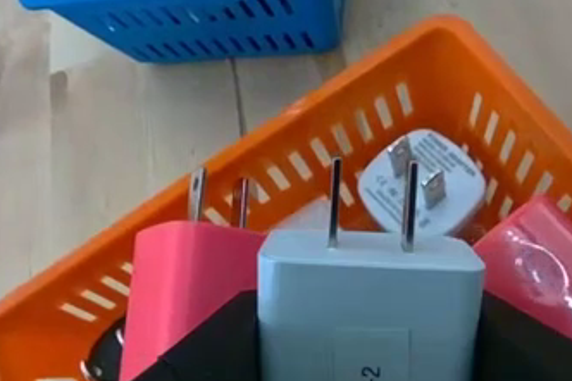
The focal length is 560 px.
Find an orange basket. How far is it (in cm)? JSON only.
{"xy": [436, 83], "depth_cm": 15.0}
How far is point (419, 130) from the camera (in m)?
0.150
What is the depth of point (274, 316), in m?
0.086
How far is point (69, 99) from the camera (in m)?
0.244
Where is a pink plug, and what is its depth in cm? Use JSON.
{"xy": [555, 276], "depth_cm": 10.9}
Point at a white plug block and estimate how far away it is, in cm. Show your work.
Pixel: (367, 307)
Endpoints: (263, 372), (469, 374)
Size in pixels = sqrt((469 - 263)^2 + (374 - 372)^2) = 206 px
True size ≈ 3.2 cm
Distance from the camera = focal length * true size / size in pixels = 560 * 3.2 / 206 = 8.7 cm
